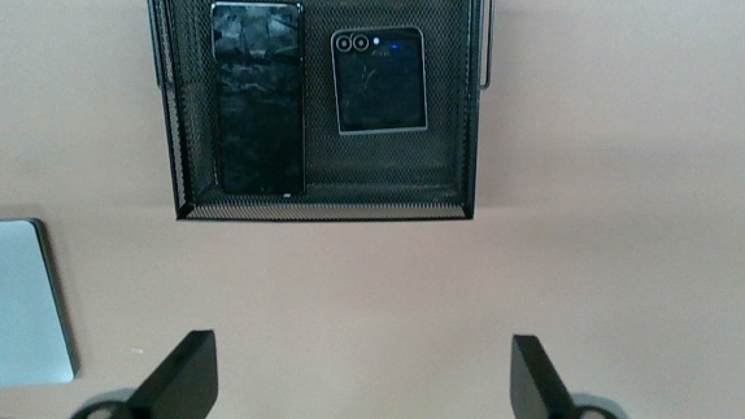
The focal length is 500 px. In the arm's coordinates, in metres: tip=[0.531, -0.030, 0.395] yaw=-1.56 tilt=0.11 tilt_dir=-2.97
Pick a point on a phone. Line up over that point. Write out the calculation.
Phone: pixel (256, 35)
Going straight down, the gripper lands at: (381, 137)
Offset right in the picture ≈ -0.093 m
Offset up in the picture ≈ 0.106 m
Picture right, in the arm's axes = (cos(yaw), sin(yaw)) = (cos(-1.56), sin(-1.56)) = (0.011, -1.000)
Picture up, in the arm's axes = (-sin(yaw), cos(yaw)) = (1.000, 0.011)
Move = offset right × picture right + offset up × picture up = -0.093 × (0.011, -1.000) + 0.106 × (1.000, 0.011) = (0.105, 0.094) m
Goal = tip + move = (0.531, -0.030) + (0.105, 0.094) = (0.636, 0.064) m
Distance to move = √(0.105² + 0.094²) = 0.141 m
Lined up to begin with (within 0.02 m)? 0.141 ≥ 0.02, so no
